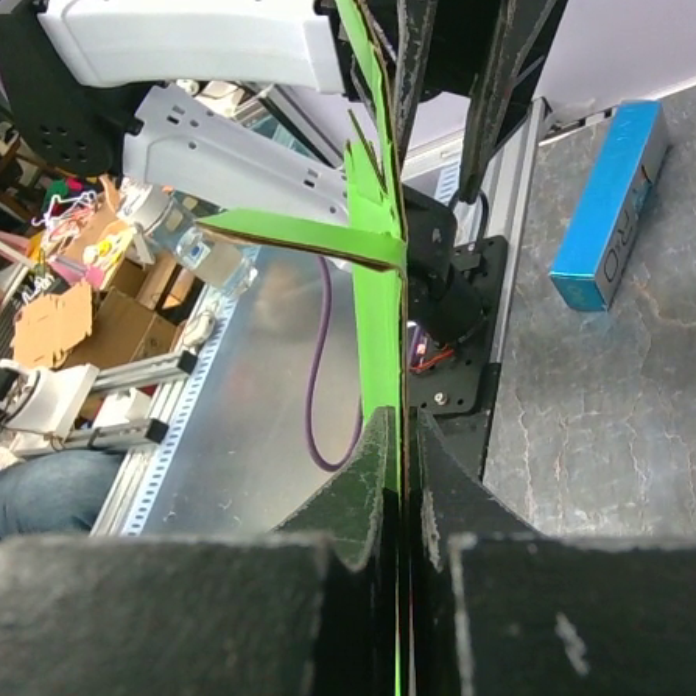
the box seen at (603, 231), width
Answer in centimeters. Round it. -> 5cm
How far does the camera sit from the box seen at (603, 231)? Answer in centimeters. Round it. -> Approximately 49cm.
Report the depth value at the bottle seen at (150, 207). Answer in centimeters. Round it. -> 79cm.
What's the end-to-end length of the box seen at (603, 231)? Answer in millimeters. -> About 196mm, I think.
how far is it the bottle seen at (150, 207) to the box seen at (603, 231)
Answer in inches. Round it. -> The distance is about 23in.
